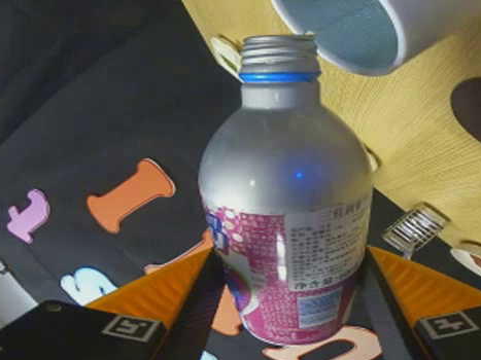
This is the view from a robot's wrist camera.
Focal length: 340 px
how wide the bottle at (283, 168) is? 2.2in
